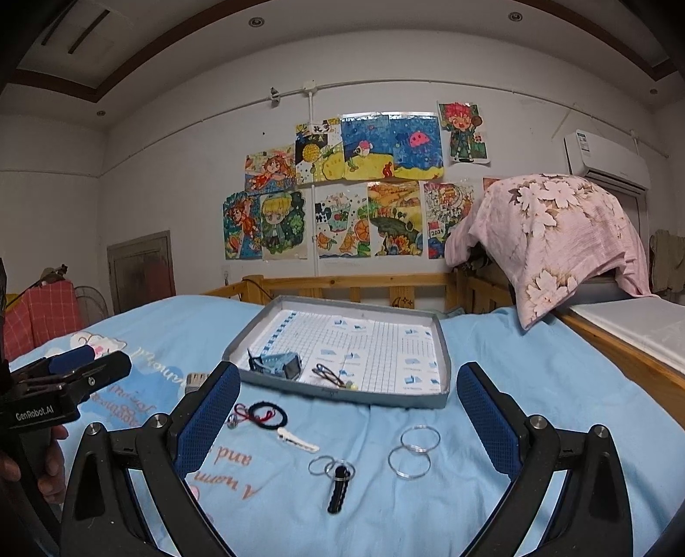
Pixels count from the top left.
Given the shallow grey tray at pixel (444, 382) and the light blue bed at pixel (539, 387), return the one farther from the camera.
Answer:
the shallow grey tray
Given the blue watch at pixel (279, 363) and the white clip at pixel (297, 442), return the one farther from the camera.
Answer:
the blue watch
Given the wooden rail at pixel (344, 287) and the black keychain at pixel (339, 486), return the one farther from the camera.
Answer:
the wooden rail
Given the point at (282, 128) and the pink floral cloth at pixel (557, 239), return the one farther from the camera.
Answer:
the point at (282, 128)
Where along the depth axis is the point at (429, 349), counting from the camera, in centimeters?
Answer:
45.8 centimeters
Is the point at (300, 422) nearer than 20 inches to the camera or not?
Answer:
yes
